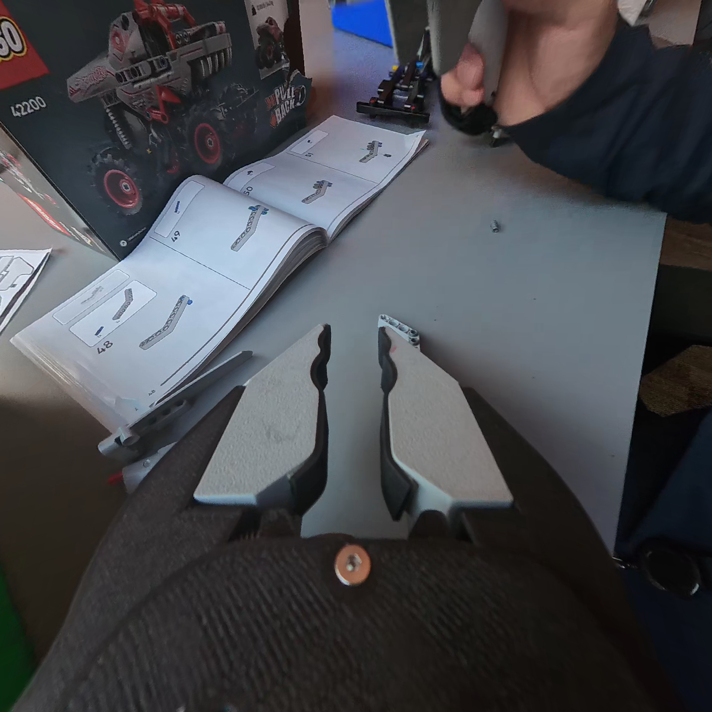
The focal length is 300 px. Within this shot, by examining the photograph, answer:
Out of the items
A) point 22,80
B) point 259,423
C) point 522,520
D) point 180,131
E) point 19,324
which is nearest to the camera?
point 522,520

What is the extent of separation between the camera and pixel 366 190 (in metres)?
0.28

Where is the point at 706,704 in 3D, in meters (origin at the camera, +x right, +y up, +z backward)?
(0.204, -0.204, -0.174)

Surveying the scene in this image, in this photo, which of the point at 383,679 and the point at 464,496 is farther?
the point at 464,496

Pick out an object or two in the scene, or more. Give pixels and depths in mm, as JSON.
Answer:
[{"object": "Lego box", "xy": [135, 115], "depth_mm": 205}, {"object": "grey table", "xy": [501, 346], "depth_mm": 200}, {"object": "open instruction booklet", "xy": [216, 269], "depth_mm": 218}, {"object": "black assembly", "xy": [396, 102], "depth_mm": 363}, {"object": "sticker sheet", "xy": [19, 281], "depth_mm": 229}, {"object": "small grey pin", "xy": [495, 226], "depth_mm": 256}]

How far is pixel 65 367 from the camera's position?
0.19m

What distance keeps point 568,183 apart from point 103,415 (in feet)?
1.41

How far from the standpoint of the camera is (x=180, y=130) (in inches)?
9.18

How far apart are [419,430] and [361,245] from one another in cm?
20.4

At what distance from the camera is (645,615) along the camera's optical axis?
0.681ft

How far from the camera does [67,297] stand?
222 millimetres

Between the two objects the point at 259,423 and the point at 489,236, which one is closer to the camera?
the point at 259,423

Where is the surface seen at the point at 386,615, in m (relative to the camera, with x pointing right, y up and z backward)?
(0.005, -0.039, -0.044)

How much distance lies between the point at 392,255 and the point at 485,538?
0.726 feet

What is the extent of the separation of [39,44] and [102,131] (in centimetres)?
4.1

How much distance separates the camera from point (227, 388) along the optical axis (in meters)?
0.19

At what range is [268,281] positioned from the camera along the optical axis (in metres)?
0.21

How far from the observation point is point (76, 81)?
0.570 ft
